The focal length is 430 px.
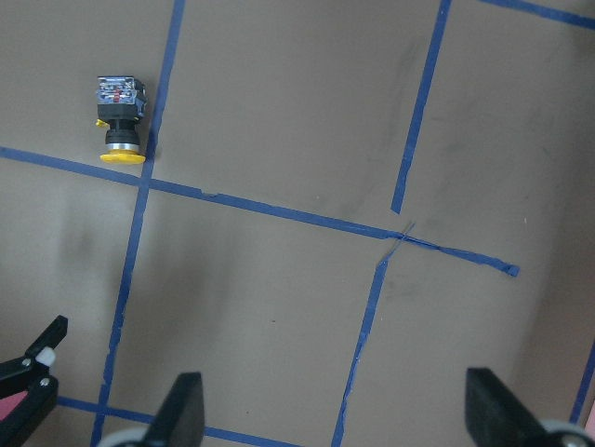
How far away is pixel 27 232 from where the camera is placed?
42.0cm

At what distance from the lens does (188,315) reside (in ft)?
1.41

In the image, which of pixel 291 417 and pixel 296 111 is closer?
pixel 296 111

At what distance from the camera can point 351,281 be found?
429mm

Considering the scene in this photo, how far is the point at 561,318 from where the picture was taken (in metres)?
0.43

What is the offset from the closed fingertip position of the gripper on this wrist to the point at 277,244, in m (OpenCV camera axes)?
(-0.033, -0.039, 0.264)

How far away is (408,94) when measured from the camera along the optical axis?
41.0 centimetres

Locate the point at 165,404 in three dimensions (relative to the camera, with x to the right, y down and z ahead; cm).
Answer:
(-3.8, 5.1, 12.4)

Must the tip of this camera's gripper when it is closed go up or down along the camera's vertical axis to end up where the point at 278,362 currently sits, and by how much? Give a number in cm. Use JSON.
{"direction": "down", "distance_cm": 8.1}

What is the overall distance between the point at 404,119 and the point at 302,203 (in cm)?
12.6

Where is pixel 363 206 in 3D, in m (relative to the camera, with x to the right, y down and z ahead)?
(0.063, -0.018, 0.421)

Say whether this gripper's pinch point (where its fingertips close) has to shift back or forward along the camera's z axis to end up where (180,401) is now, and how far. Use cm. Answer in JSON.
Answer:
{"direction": "back", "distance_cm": 3.6}

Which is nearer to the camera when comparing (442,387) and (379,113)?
(379,113)

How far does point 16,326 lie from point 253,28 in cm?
37.3

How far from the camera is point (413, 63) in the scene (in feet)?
1.34

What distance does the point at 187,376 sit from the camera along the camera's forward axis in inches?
5.54

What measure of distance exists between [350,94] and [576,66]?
0.22 m

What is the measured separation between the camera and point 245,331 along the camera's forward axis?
0.43 m

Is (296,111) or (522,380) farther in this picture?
(522,380)

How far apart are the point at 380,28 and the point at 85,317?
1.314ft

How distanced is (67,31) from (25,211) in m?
0.18

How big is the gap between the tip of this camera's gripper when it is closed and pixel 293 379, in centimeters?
29.5

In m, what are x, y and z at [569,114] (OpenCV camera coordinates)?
(0.261, -0.107, 0.414)

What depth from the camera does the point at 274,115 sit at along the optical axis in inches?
16.19

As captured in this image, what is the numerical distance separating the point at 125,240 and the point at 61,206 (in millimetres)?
69
